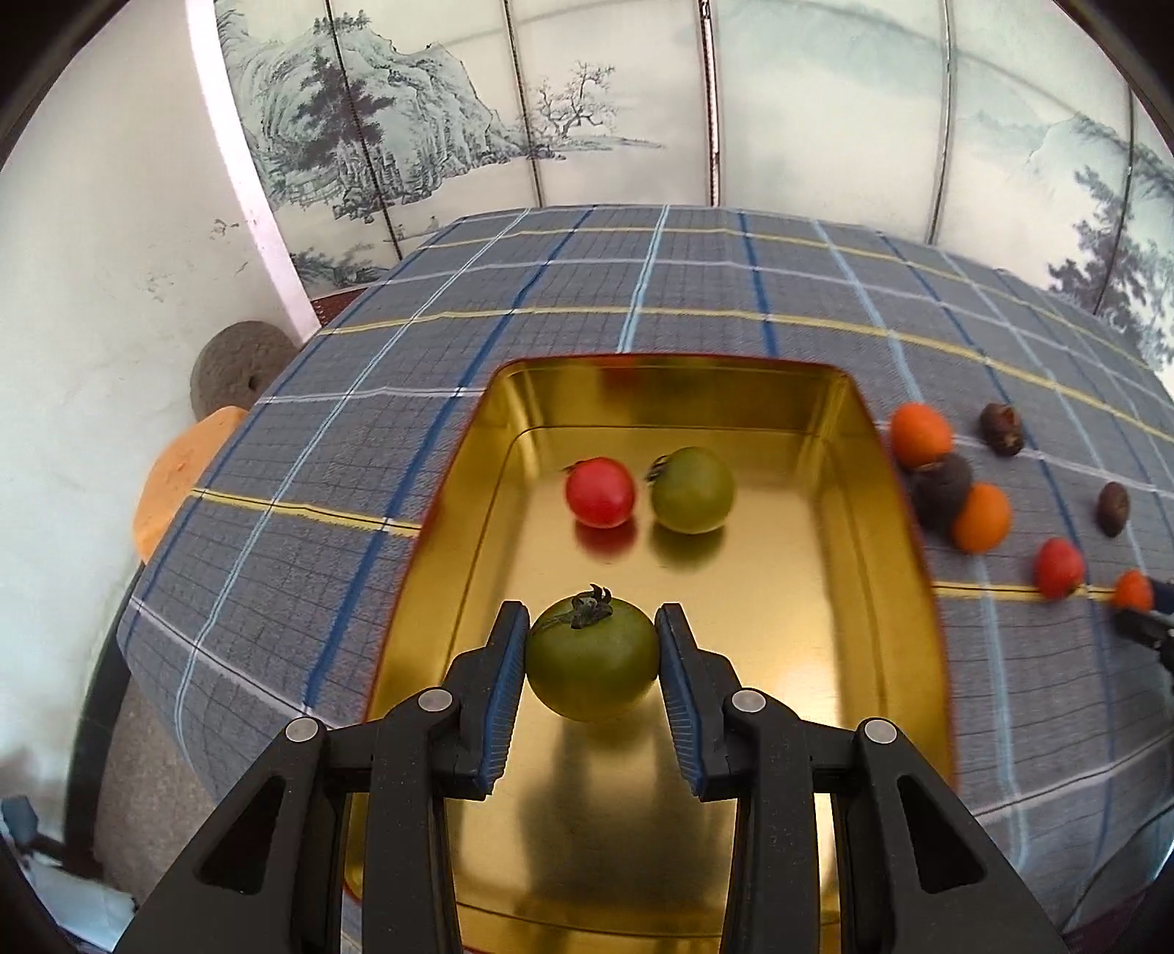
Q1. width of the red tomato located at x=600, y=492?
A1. approximately 0.030 metres

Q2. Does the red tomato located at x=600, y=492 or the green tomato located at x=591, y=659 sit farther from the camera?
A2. the red tomato

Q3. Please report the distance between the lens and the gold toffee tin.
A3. approximately 0.189 metres

